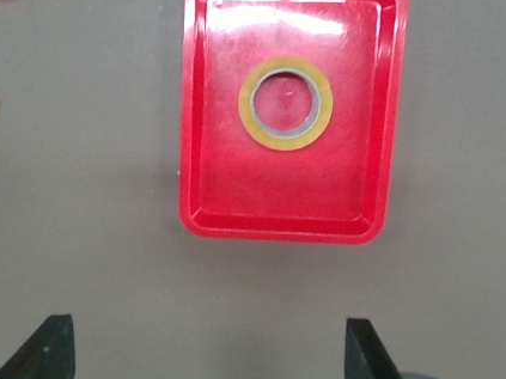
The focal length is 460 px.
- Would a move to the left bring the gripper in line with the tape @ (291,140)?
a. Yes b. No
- b. No
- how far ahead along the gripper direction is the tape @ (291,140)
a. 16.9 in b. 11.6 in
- a. 16.9 in
